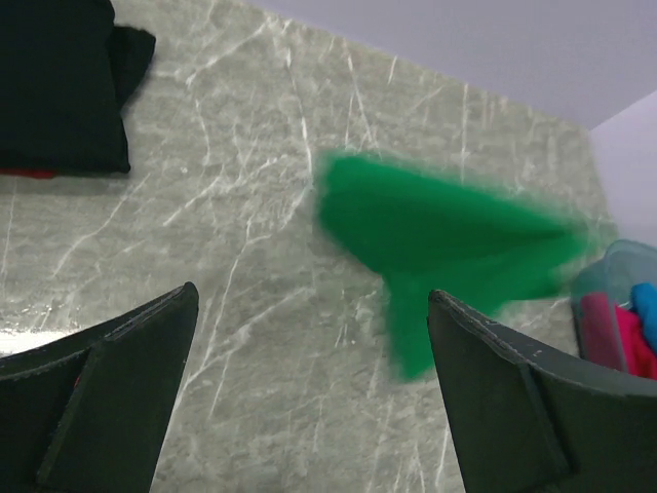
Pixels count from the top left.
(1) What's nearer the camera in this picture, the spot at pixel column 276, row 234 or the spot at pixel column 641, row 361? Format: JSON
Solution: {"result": "spot at pixel column 276, row 234"}
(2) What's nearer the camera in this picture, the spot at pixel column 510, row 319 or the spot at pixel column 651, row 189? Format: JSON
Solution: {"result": "spot at pixel column 510, row 319"}
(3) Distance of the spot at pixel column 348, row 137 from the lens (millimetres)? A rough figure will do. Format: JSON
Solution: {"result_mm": 535}
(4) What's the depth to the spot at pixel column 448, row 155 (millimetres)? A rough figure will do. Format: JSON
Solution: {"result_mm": 609}
